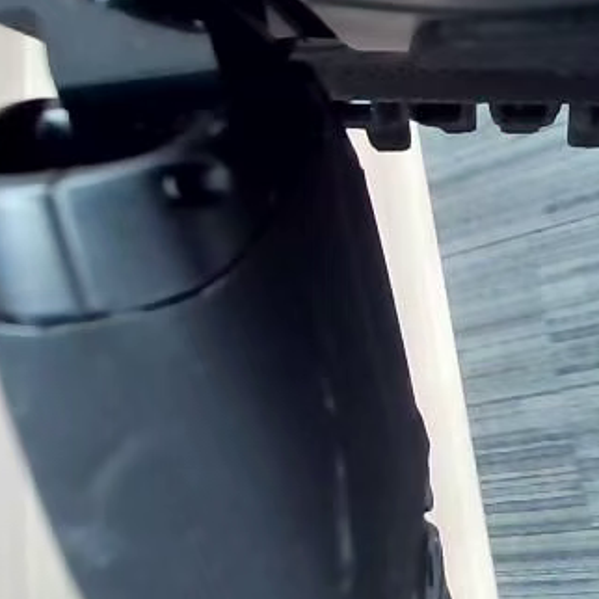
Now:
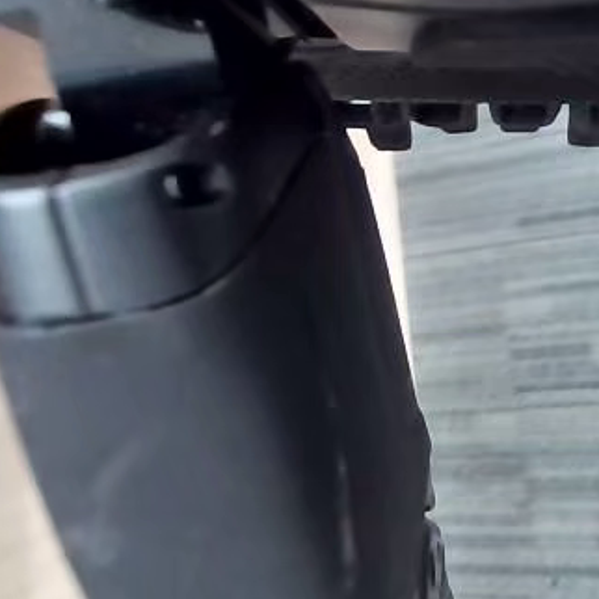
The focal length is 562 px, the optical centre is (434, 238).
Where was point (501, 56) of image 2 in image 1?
on the gripper
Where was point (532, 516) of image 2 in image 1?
[586, 496]
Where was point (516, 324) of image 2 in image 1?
[553, 307]
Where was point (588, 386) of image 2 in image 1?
out of view
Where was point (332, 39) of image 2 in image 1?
on the gripper
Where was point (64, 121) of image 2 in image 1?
on the gripper
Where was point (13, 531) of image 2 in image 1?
hidden
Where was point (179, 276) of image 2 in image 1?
on the gripper
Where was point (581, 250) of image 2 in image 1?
out of view
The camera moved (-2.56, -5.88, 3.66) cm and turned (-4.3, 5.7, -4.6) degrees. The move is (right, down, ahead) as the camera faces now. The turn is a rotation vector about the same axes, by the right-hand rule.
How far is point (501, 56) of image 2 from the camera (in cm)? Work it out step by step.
Same point in image 1: it moves with the camera, so can't triangulate
Depth: about 6.4 cm
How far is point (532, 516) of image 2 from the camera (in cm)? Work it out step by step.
Same point in image 1: (586, 496)
Lens distortion: small
With the camera's turn undone = (586, 496) rotated by (4.3, -5.7, 4.6) degrees = (505, 451)
Shift in y = 451 - 516 = -65 px
Pixels from centre = 451 - 238 = 213 px
Depth = (focal length * move down - pixels from centre * move ahead) / shift = (562 * (-5.88) - 213 * 3.66) / (-65) = (-3304.56 - 779.58) / (-65) = -4084.14 / (-65) = 62.8 cm
